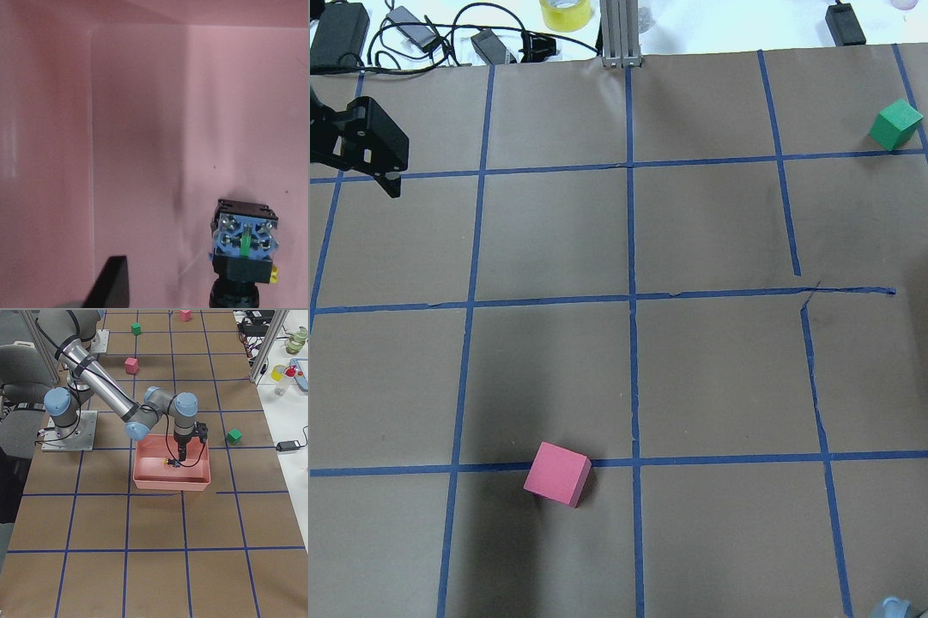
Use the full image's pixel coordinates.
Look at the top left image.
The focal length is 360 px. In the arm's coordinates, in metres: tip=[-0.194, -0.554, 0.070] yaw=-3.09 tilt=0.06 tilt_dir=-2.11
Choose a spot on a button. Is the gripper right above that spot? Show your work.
Button: at (245, 254)
Spot straight below the gripper: (221, 237)
Gap right in the picture ≈ 0.013 m
Gap up in the picture ≈ -0.010 m
Picture right, in the arm's axes = (cos(yaw), sin(yaw)) = (cos(-3.09), sin(-3.09)) = (-0.999, -0.052)
Picture up, in the arm's axes = (-sin(yaw), cos(yaw)) = (0.052, -0.999)
Move = gap right × picture right + gap up × picture up = 0.013 × (-0.999, -0.052) + (-0.010) × (0.052, -0.999) = (-0.014, 0.009) m
Target = tip + move = (-0.194, -0.554) + (-0.014, 0.009) = (-0.208, -0.545) m
Distance to move = √((-0.014)² + 0.009²) = 0.017 m
Lined up (within 0.02 m)? 0.017 < 0.02, so yes
